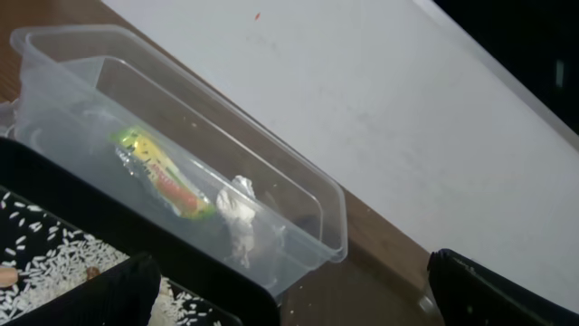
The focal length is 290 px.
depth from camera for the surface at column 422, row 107 0.560 m
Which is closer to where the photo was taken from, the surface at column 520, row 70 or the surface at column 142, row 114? the surface at column 142, row 114
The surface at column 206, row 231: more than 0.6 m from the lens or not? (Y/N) N
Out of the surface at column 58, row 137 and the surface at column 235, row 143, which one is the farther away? the surface at column 235, row 143
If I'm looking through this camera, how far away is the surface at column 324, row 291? 0.380 m
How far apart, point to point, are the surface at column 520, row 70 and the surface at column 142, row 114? 0.625 m
